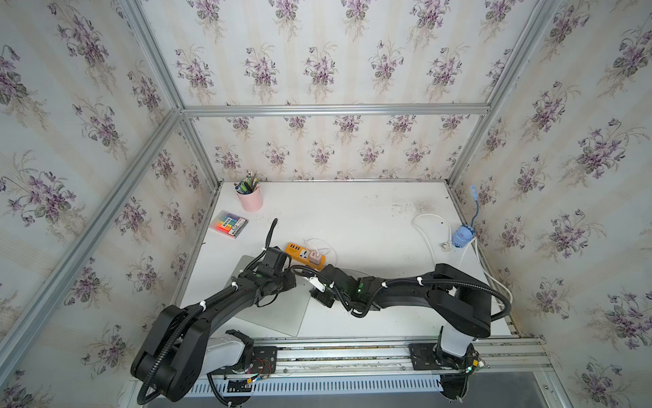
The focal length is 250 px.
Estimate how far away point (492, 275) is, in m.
0.964
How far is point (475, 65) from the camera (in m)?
0.876
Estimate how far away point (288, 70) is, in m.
0.884
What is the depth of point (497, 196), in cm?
97.6
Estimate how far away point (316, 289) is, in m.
0.768
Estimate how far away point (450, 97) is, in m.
0.964
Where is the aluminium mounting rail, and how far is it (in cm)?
(512, 353), 76.7 cm
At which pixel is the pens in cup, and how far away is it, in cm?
(246, 187), 102.2 cm
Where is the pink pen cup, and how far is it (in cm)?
(253, 202), 106.2 cm
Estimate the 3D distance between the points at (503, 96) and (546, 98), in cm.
16.5
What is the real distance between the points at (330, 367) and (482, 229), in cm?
81.4
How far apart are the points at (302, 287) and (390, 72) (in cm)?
83.4
